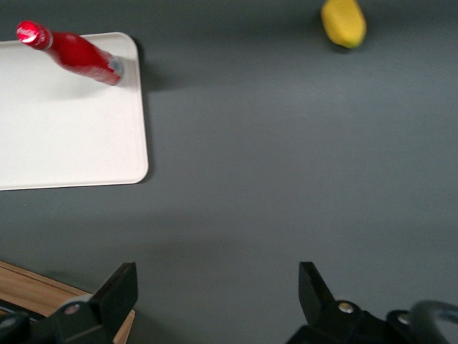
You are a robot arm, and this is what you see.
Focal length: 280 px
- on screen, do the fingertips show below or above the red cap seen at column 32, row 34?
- below
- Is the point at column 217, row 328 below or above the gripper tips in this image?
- below
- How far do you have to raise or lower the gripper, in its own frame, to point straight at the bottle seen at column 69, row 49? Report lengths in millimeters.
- up by 186 millimeters
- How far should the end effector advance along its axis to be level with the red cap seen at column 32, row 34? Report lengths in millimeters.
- 180 millimeters
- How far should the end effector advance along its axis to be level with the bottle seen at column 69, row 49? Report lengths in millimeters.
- 226 millimeters
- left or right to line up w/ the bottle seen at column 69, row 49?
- left
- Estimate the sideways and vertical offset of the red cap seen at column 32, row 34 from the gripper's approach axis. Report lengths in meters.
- left by 0.218 meters, up by 0.189 meters
